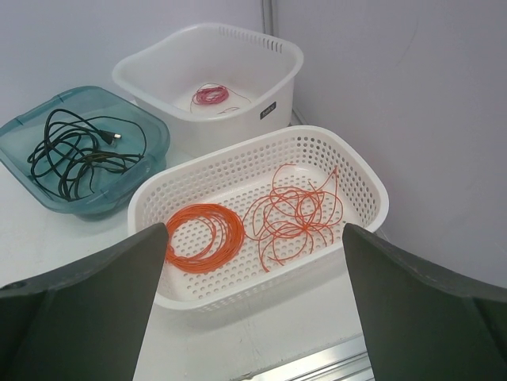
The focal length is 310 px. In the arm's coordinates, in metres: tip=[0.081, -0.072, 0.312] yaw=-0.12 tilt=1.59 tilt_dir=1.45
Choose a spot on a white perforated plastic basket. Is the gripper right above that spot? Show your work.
White perforated plastic basket: pixel (231, 176)
Where the gripper would land: (279, 368)
Gap right in the image ≈ -0.068 m
Gap up in the image ≈ 0.301 m
Image right, in the arm's axes = (cos(yaw), sin(yaw)) = (cos(-0.12), sin(-0.12)) = (0.993, -0.120)
Image up, in the arm's axes = (-sin(yaw), cos(yaw)) = (0.120, 0.993)
Move = gap right × image right + gap up × image up = -0.068 × (0.993, -0.120) + 0.301 × (0.120, 0.993) = (-0.031, 0.307) m
Goal = tip + move = (0.081, -0.072) + (-0.031, 0.307) = (0.050, 0.235) m
Length of the move = √((-0.031)² + 0.307²) = 0.309 m
Lined up (within 0.02 m)? 0.309 ≥ 0.02, so no
